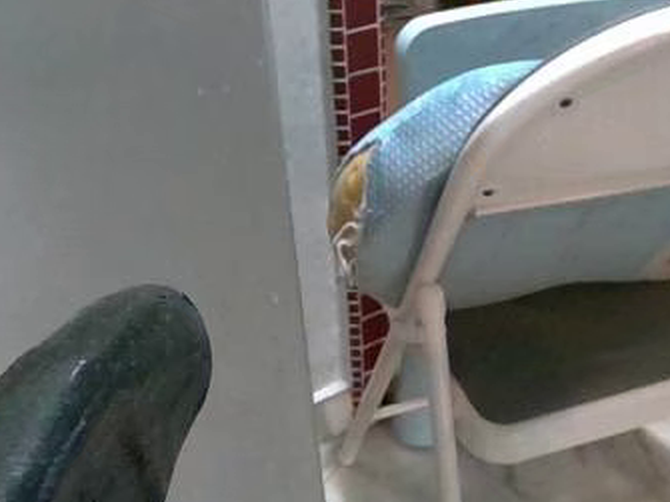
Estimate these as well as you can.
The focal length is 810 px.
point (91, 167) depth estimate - 0.376 meters
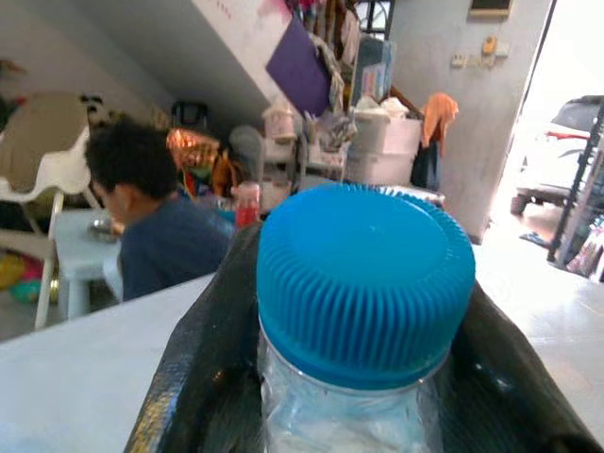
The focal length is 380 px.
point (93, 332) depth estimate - 0.345 meters
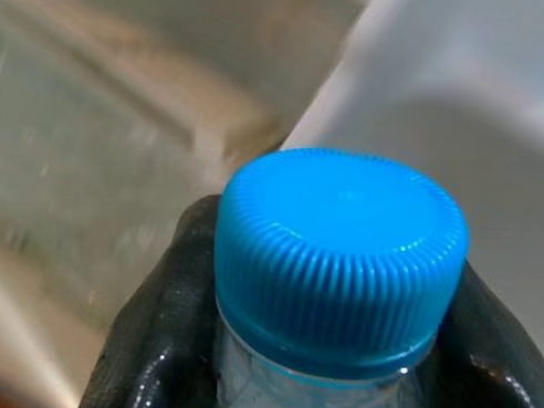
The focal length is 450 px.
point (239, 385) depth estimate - 0.063 meters
